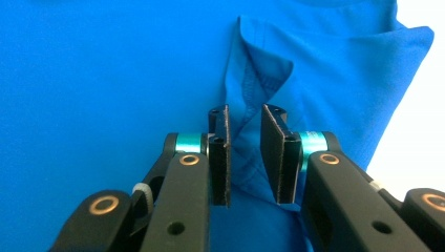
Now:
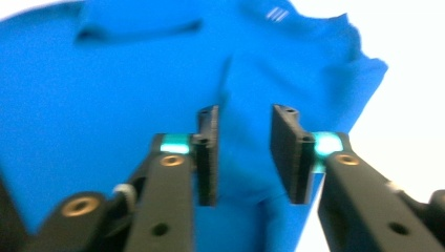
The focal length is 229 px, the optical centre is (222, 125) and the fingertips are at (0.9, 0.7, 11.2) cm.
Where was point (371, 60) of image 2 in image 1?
[411, 26]
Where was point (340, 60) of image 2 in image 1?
[371, 26]
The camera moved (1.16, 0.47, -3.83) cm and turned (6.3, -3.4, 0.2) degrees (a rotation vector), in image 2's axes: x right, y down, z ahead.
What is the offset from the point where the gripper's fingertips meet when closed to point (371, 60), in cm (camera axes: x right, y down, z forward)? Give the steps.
In image 1: (411, 26)
Lens distortion: small
Without the rotation = (411, 26) rotated by (-6.3, 3.4, -0.2) degrees = (426, 50)
Shift in x = 426 - 371 = 55 px
Pixels from centre = 426 - 222 = 204 px
Depth = (focal length * move right - pixels from centre * move ahead) / shift = (229 * 1.16 - 204 * (-3.83)) / 55 = (265.64 - (-781.32)) / 55 = 1046.96 / 55 = 19.0 cm
Right of the camera ≈ 12.5 cm
Down from the camera ≈ -5.5 cm
Offset = (right, down, depth) - fingertips = (12.5, -5.5, 19.0) - (0.9, 0.7, 11.2) = (11.6, -6.2, 7.8) cm
Between the fingers? no
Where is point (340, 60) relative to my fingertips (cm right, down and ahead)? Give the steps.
In image 1: (371, 26)
Lens distortion: small
Without the rotation = (371, 26) rotated by (-6.3, 3.4, -0.2) degrees = (384, 51)
Shift in x = 384 - 340 = 44 px
Pixels from centre = 384 - 222 = 162 px
Depth = (focal length * move right - pixels from centre * move ahead) / shift = (229 * 1.16 - 162 * (-3.83)) / 44 = (265.64 - (-620.46)) / 44 = 886.1 / 44 = 20.1 cm
Right of the camera ≈ 10.5 cm
Down from the camera ≈ -5.8 cm
Offset = (right, down, depth) - fingertips = (10.5, -5.8, 20.1) - (0.9, 0.7, 11.2) = (9.6, -6.5, 8.9) cm
Between the fingers? no
